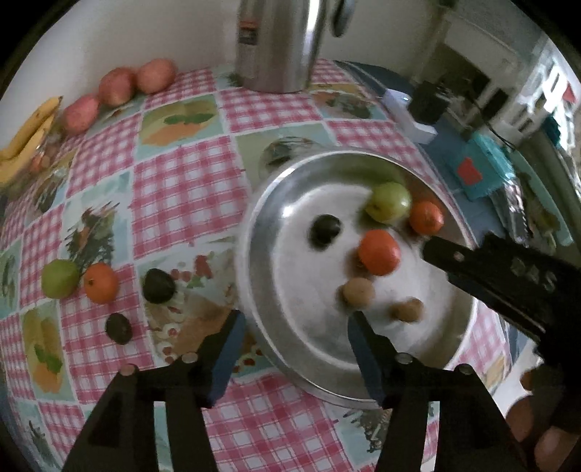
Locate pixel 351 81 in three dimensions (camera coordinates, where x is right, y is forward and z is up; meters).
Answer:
(0.111, 0.324, 0.336)

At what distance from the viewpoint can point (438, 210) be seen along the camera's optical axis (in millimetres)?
198

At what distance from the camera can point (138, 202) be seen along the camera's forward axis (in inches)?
7.42

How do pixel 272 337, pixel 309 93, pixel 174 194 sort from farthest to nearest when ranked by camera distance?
1. pixel 309 93
2. pixel 174 194
3. pixel 272 337

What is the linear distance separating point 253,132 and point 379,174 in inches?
6.14

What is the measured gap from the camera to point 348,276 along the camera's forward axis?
19.6 cm

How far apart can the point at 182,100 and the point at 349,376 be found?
1.348ft

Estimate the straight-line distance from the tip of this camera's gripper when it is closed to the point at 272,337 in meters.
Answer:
0.03

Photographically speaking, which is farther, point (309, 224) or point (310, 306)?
point (309, 224)

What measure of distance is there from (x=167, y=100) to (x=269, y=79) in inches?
6.59

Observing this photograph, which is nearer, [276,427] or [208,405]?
[208,405]

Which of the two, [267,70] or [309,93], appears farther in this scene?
[309,93]

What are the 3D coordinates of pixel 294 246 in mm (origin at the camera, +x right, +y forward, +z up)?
(0, 196, 8)

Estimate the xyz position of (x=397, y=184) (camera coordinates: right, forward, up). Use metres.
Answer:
(0.103, 0.197, 0.070)

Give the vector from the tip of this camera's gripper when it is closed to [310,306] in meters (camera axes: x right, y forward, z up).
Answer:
(0.014, 0.051, -0.007)

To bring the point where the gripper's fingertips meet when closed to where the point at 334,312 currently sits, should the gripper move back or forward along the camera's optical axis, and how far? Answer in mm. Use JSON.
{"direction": "forward", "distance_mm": 52}

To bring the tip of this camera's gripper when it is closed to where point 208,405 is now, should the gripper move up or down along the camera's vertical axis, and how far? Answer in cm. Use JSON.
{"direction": "down", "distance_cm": 1.7}

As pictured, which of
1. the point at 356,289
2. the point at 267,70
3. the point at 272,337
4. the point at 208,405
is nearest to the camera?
the point at 208,405

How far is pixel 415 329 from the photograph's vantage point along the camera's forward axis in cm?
18.6

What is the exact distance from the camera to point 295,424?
0.473 ft

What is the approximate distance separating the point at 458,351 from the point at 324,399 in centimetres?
13.2

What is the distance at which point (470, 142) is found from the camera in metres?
0.22

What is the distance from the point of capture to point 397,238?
0.711 ft

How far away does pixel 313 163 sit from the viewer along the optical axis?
7.69 inches

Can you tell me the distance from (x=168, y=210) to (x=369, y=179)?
212 millimetres

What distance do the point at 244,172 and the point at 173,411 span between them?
0.21m

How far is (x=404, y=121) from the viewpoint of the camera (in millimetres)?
281
